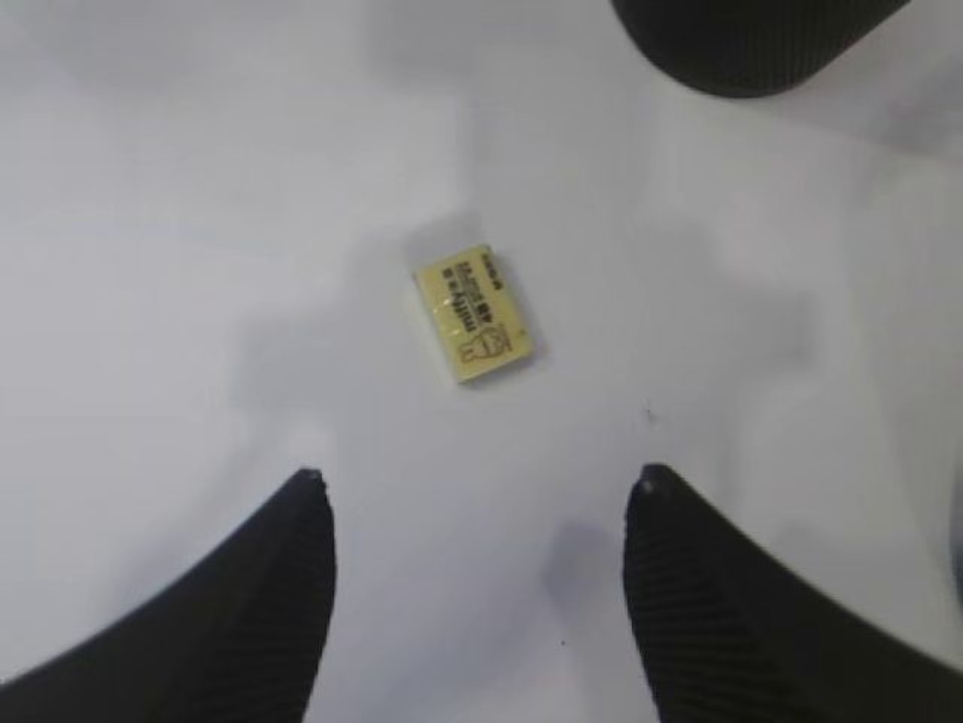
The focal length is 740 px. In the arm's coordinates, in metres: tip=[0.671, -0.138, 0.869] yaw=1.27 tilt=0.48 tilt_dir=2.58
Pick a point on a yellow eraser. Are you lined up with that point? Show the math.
Yellow eraser: pixel (476, 314)
Spot straight below the gripper: (432, 436)
Gap right in the image ≈ 0.011 m
Gap up in the image ≈ 0.033 m
Image right, in the arm's axes = (cos(yaw), sin(yaw)) = (cos(1.27), sin(1.27)) = (0.296, 0.955)
Image up, in the arm's axes = (-sin(yaw), cos(yaw)) = (-0.955, 0.296)
Move = gap right * image right + gap up * image up = 0.011 * (0.296, 0.955) + 0.033 * (-0.955, 0.296) = (-0.028, 0.020) m
Goal = tip + move = (0.671, -0.138) + (-0.028, 0.020) = (0.643, -0.118) m
Length of the move = sqrt((-0.028)^2 + 0.020^2) = 0.034 m
Lined up (within 0.02 m)? 0.034 >= 0.02, so no
